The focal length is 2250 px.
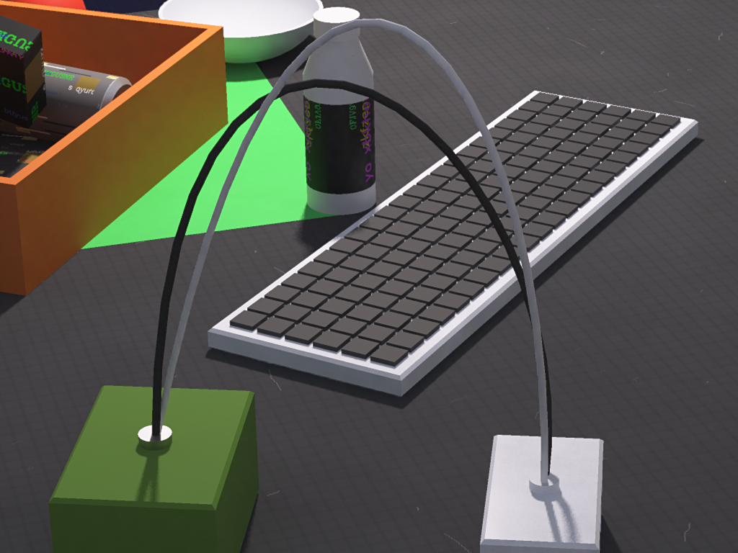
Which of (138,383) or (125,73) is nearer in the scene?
(138,383)

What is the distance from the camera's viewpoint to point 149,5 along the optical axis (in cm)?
441.3

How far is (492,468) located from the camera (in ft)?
3.633

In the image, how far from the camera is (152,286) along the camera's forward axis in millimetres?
1401

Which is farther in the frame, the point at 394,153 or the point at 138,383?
the point at 394,153

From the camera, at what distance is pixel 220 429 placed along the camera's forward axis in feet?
3.654

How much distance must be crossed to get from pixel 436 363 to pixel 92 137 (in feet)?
0.978

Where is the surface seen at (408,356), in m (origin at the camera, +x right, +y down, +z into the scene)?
(0.023, 0.046, 1.280)

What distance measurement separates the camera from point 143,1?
4434 mm

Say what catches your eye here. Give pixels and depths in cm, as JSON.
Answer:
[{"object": "bottle", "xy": [339, 122], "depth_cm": 146.2}, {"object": "bowl", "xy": [249, 22], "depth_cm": 181.4}]

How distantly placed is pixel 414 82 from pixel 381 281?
0.380m

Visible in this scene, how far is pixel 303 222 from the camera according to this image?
148.2 centimetres

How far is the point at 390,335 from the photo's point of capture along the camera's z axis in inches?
51.15

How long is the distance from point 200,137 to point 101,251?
0.181m

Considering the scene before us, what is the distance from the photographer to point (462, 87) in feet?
3.016

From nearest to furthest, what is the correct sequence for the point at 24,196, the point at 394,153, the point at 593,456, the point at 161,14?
the point at 593,456 < the point at 24,196 < the point at 394,153 < the point at 161,14

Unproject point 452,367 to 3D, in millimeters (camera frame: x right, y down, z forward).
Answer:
(48, 53, 1297)

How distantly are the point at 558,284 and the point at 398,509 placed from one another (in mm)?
280
